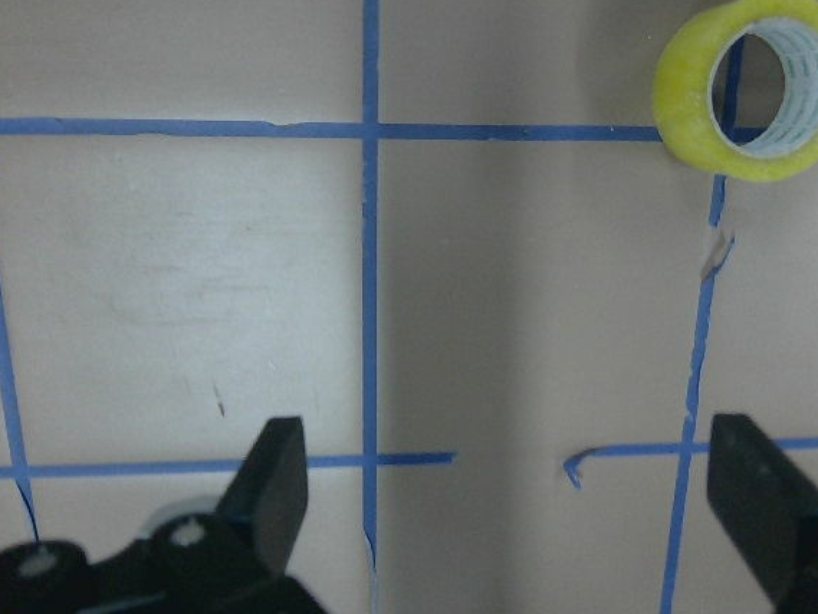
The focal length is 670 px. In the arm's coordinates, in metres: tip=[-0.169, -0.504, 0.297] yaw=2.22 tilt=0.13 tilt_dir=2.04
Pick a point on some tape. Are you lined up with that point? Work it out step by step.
Tape: at (811, 45)
Going straight down, the gripper lands at: (429, 224)
Offset right in the image ≈ 0.232 m
Offset up in the image ≈ 0.109 m
Image right, in the arm's axes = (cos(yaw), sin(yaw)) = (cos(2.22), sin(2.22)) = (-0.605, 0.797)
Image up, in the arm's axes = (-sin(yaw), cos(yaw)) = (-0.797, -0.605)
Move = offset right × image right + offset up × image up = 0.232 × (-0.605, 0.797) + 0.109 × (-0.797, -0.605) = (-0.227, 0.119) m
Goal = tip + move = (-0.169, -0.504) + (-0.227, 0.119) = (-0.396, -0.385) m
Length of the move = √((-0.227)² + 0.119²) = 0.256 m
Lined up (within 0.02 m)? 0.256 ≥ 0.02, so no
